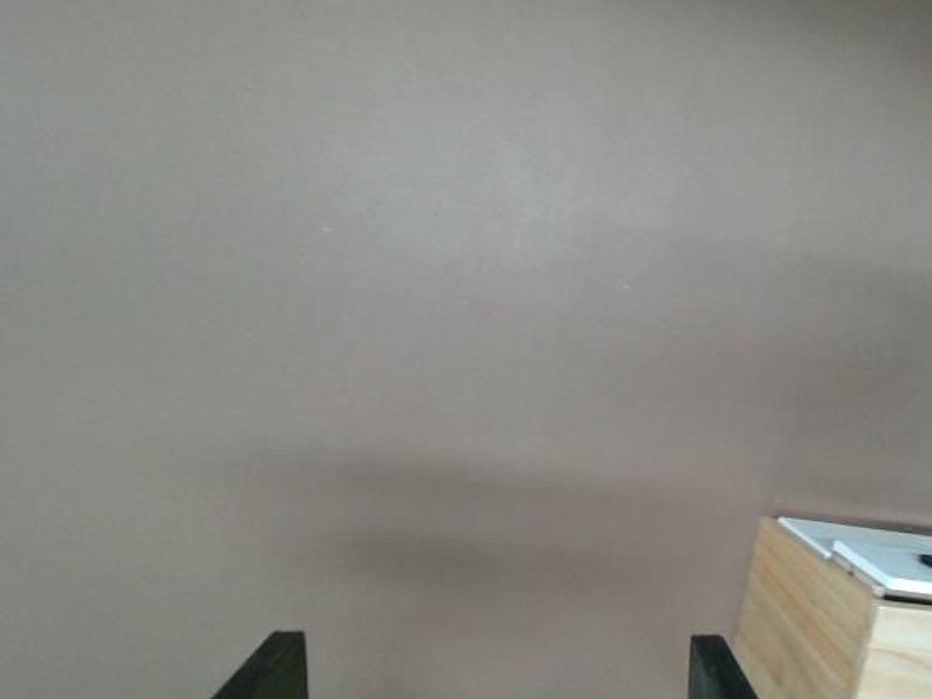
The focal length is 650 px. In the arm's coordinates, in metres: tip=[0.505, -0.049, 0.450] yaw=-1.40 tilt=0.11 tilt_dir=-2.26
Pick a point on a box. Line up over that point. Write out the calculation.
Box: pixel (838, 639)
Spot straight below the gripper: (495, 384)
Offset right in the image ≈ 0.263 m
Offset up in the image ≈ -0.186 m
Image right, in the arm's axes = (cos(yaw), sin(yaw)) = (cos(-1.40), sin(-1.40)) = (0.170, -0.985)
Image up, in the arm's axes = (-sin(yaw), cos(yaw)) = (0.985, 0.170)
Move = offset right × image right + offset up × image up = 0.263 × (0.170, -0.985) + (-0.186) × (0.985, 0.170) = (-0.138, -0.291) m
Target = tip + move = (0.505, -0.049) + (-0.138, -0.291) = (0.367, -0.340) m
Length of the move = √((-0.138)² + (-0.291)²) = 0.322 m
Lined up before moving (within 0.02 m)? 0.322 ≥ 0.02, so no
